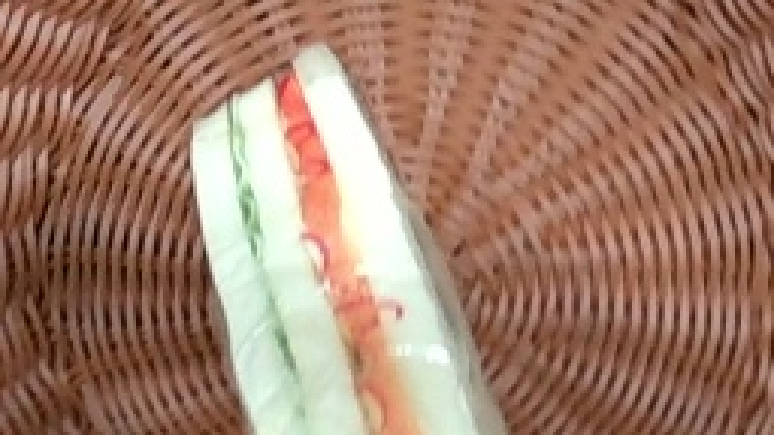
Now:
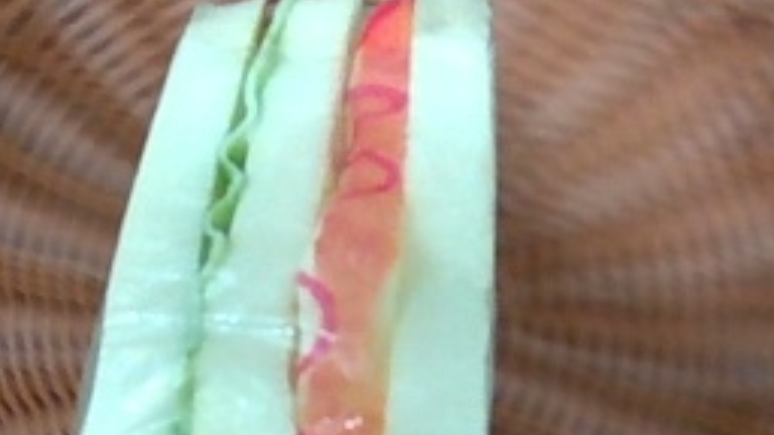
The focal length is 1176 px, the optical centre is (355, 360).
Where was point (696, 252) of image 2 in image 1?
[657, 145]
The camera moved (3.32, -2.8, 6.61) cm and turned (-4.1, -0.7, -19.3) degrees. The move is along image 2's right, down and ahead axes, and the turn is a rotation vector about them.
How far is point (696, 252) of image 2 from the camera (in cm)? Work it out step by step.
Match in image 1: (657, 145)
Lens distortion: small
Corrected for the turn = (657, 145) rotated by (4.1, 0.7, 19.3) degrees = (745, 174)
Parallax in y = 174 - 252 = -78 px
Pixels from centre = 174 - 360 = -186 px
Depth = (focal length * move down - pixels from centre * move ahead) / parallax = (1176 * (-2.8) - (-186) * 6.61) / (-78) = (-3292.8 - (-1229.46)) / (-78) = -2063.34 / (-78) = 26.5 cm
